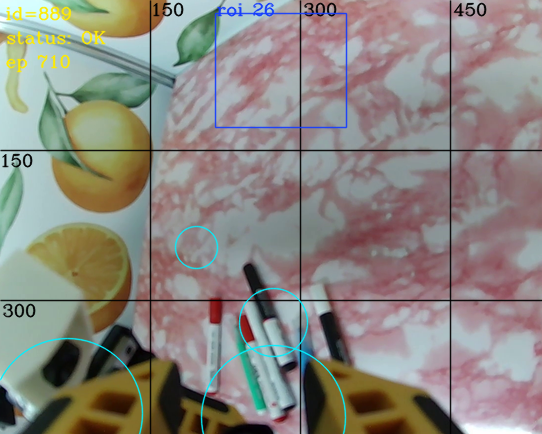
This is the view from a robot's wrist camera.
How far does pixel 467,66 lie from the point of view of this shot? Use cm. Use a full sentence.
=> In this image, the depth of pixel 467,66 is roughly 24.9 cm.
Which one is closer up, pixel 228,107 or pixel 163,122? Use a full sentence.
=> Pixel 228,107 and pixel 163,122 differ in depth, and the closer of them is pixel 228,107.
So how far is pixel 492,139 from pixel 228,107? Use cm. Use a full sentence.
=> Measured in 3D, the distance from pixel 492,139 to pixel 228,107 is 42.4 cm.
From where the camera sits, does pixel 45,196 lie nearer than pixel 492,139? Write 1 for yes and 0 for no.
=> 0
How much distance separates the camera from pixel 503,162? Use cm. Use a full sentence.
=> Measured from the camera, pixel 503,162 is 21.9 cm away.
